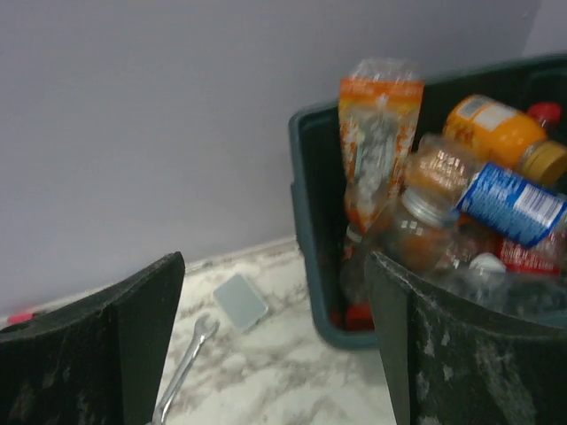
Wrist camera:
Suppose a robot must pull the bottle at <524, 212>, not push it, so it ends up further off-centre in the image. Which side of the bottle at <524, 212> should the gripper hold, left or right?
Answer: right
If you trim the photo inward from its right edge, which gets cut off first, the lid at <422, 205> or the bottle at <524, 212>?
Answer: the bottle
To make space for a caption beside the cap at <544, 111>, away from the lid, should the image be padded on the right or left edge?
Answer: right
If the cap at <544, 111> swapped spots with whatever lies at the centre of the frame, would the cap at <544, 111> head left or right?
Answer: left
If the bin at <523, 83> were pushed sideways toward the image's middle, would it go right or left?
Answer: left
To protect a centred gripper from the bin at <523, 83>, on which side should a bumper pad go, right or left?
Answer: right
